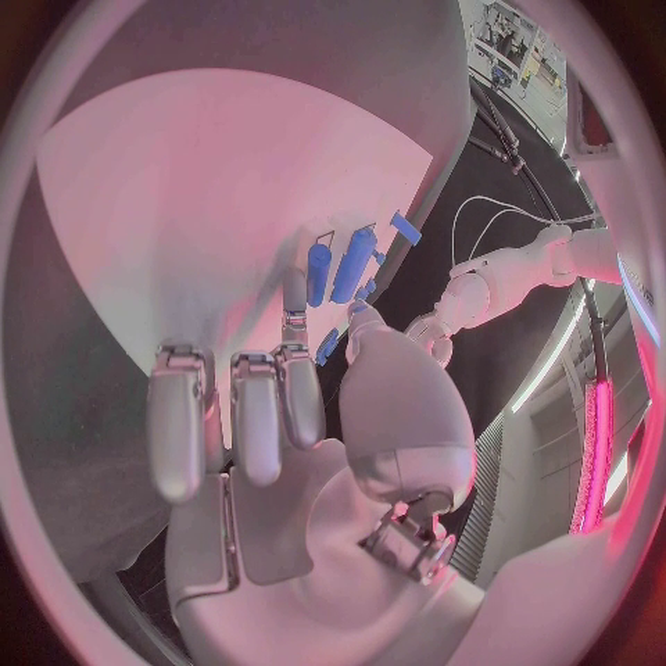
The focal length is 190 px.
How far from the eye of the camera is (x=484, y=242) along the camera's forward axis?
0.497m

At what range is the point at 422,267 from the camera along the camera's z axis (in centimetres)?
67.7

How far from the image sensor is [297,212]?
100mm

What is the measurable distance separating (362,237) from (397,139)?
0.090 metres

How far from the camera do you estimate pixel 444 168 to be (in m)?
0.347

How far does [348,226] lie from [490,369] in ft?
3.714

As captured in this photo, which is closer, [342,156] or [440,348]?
[342,156]

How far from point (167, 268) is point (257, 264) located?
0.166ft

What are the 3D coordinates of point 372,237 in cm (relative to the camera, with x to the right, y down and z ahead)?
(3.7, -6.1, 14.1)

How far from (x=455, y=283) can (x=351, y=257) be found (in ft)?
1.030

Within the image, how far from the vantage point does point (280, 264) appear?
0.383ft

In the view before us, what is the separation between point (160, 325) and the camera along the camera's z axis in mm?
65

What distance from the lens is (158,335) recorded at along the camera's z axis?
0.216 ft

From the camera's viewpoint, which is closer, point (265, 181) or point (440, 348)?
point (265, 181)

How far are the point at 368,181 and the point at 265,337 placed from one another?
140 millimetres

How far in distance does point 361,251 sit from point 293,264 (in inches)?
2.06

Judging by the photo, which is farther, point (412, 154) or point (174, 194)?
point (412, 154)

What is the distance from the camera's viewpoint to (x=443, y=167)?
324 millimetres

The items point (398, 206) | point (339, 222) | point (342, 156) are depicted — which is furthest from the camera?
point (398, 206)

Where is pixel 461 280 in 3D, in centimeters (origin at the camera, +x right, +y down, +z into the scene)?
(27.7, -8.4, 32.0)

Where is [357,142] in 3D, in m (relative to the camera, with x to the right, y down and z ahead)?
(0.020, -0.099, 0.097)

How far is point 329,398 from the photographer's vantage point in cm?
94.7

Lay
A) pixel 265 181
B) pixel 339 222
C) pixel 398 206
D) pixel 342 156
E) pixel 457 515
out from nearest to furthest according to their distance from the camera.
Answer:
pixel 265 181, pixel 342 156, pixel 339 222, pixel 398 206, pixel 457 515
